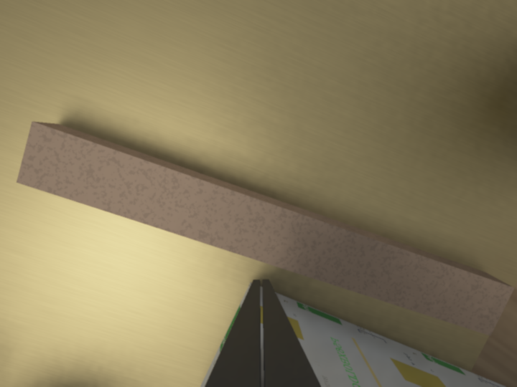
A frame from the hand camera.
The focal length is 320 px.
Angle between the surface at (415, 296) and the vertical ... 90 deg
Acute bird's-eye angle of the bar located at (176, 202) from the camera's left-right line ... 20 deg
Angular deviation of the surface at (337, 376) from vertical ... 0 deg
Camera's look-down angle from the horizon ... 80 deg
